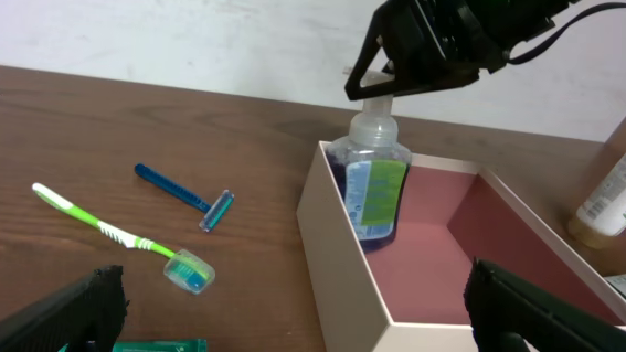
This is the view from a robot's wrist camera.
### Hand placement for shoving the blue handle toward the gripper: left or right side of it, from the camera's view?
left

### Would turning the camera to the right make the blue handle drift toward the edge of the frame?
yes

